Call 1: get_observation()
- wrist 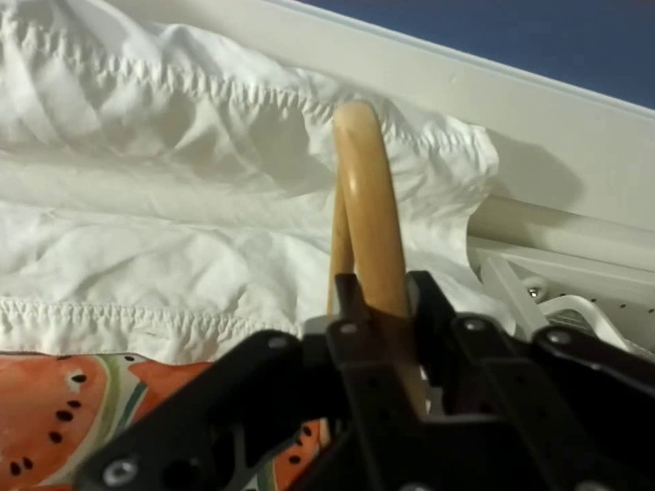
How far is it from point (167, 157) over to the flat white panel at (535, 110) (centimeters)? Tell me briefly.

Straight line: 23.9 centimeters.

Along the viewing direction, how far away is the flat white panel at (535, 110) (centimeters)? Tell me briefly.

34.1 centimeters, roughly.

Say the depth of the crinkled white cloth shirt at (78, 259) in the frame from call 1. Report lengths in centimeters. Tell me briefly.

Around 25.3 centimeters.

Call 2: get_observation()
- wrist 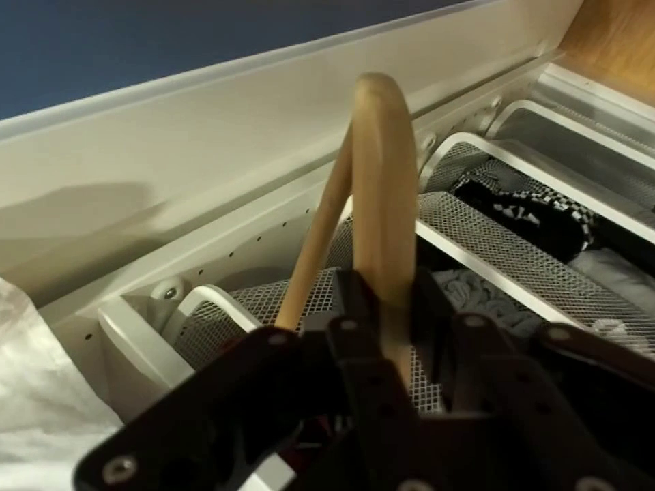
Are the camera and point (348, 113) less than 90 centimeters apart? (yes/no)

Yes.

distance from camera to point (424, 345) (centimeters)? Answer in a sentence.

The camera is 14.4 centimeters from point (424, 345).

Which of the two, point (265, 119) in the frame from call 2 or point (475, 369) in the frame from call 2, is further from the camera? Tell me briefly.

point (265, 119) in the frame from call 2

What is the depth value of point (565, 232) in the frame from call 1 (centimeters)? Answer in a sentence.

That's 42.0 centimeters.

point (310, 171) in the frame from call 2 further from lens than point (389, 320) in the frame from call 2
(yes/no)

Yes.

